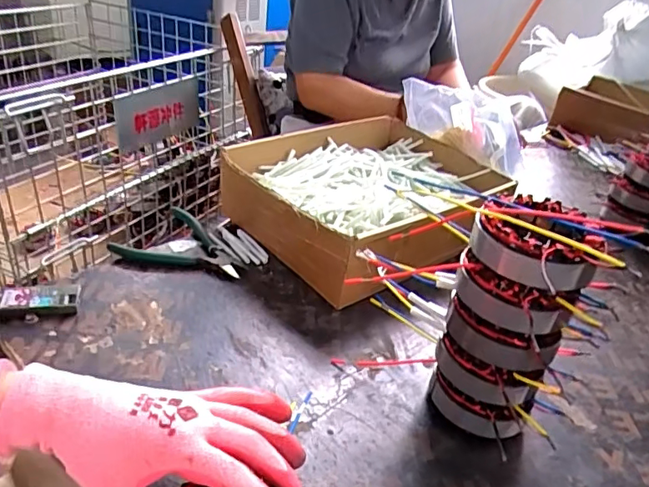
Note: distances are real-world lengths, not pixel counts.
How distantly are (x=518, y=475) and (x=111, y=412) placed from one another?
313 mm

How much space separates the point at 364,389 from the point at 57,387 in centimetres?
25.4

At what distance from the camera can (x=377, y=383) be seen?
0.481 meters

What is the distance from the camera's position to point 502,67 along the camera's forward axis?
6.183 ft

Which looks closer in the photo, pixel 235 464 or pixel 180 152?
pixel 235 464

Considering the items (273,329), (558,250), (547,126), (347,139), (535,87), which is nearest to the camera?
(558,250)

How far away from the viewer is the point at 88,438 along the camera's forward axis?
0.305m

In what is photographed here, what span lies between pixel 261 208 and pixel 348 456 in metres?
0.301

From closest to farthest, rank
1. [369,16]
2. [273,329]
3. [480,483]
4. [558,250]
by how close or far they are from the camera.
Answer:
[558,250] < [480,483] < [273,329] < [369,16]

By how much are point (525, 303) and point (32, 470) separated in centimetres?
39.7

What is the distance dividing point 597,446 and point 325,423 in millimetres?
237

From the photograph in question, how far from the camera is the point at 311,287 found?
0.576m

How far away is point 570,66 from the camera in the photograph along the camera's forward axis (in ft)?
4.424

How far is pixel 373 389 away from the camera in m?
0.476

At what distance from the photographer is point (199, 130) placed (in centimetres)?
138.2

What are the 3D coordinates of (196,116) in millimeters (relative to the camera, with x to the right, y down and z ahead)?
(-330, -327, 1357)

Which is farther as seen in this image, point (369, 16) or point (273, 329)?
point (369, 16)

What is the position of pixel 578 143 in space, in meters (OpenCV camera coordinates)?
(0.521, -0.206, 1.081)

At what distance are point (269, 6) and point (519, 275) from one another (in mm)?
1808

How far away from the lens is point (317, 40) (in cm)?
98.1

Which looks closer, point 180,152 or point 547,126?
point 547,126

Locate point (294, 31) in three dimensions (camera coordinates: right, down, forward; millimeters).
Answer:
(-58, -407, 1012)

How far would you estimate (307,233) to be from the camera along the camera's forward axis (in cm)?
54.6
